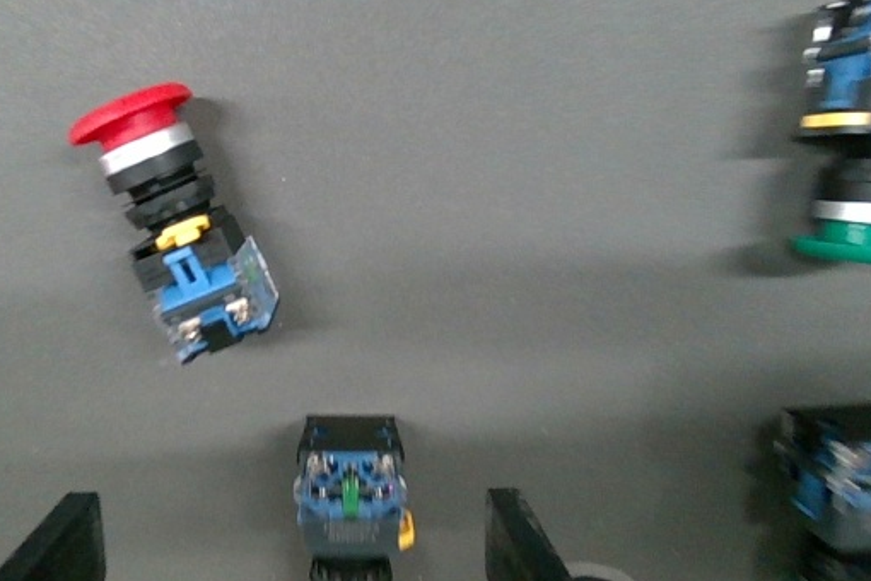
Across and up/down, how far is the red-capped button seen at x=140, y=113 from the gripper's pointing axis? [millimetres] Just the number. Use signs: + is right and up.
[-45, 108]

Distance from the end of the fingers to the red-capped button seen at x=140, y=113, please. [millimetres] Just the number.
121

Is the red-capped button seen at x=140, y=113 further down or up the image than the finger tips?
up

